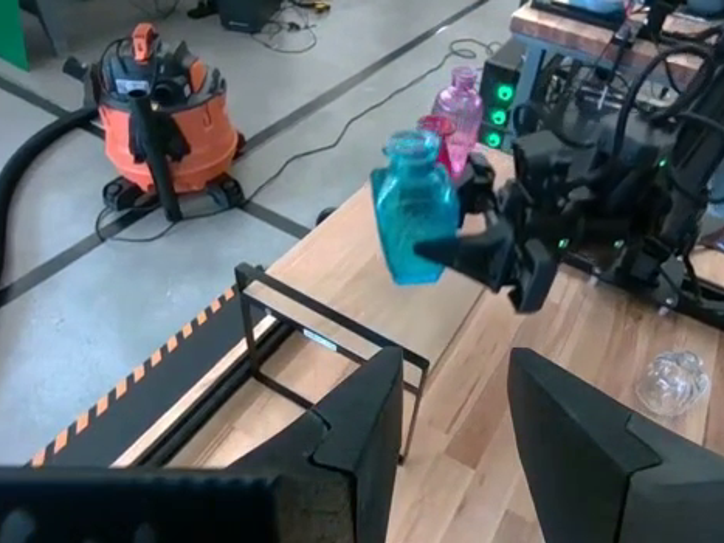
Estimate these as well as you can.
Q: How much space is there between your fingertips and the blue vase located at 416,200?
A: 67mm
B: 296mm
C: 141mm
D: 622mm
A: B
